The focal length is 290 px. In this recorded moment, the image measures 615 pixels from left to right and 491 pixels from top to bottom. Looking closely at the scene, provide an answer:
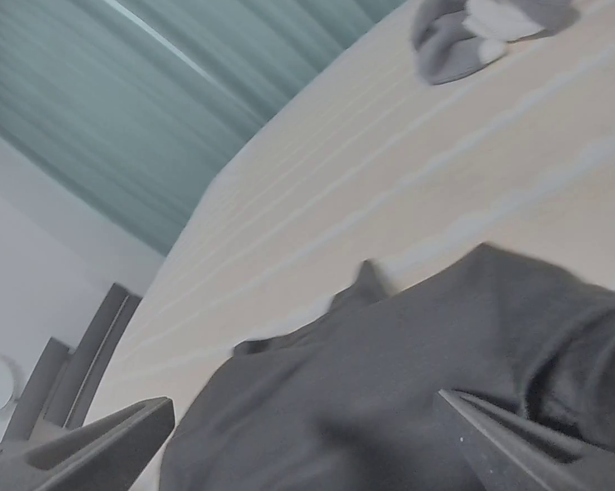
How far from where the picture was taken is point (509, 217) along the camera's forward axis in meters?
0.135

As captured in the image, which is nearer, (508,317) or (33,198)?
(508,317)

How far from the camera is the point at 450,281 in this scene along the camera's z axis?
0.378 feet

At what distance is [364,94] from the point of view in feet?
1.458

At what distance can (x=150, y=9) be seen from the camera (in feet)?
3.653

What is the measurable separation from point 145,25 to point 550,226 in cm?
183.1

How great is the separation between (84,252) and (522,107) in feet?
8.653

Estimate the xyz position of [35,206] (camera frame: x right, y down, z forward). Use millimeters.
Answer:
(-2167, -336, 1752)

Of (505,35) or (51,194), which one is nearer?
(505,35)

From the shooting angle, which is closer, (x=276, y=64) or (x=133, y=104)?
(x=276, y=64)

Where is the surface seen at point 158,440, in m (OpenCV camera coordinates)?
(-0.048, 0.063, 0.075)

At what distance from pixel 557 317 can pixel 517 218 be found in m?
0.070

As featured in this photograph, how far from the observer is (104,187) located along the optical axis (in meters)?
1.975

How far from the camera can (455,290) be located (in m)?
0.111

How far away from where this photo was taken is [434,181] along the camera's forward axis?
19.7 cm

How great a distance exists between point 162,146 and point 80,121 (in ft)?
2.193

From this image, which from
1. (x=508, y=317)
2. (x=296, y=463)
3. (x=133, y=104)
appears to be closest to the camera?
(x=508, y=317)

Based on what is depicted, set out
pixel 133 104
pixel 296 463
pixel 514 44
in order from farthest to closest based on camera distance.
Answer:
pixel 133 104 → pixel 514 44 → pixel 296 463

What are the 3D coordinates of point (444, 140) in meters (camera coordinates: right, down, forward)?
(0.110, -0.085, 0.215)

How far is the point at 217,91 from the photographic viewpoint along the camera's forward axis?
56.68 inches

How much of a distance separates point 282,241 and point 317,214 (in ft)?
0.178

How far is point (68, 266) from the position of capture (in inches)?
78.81

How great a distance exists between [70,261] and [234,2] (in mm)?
2205
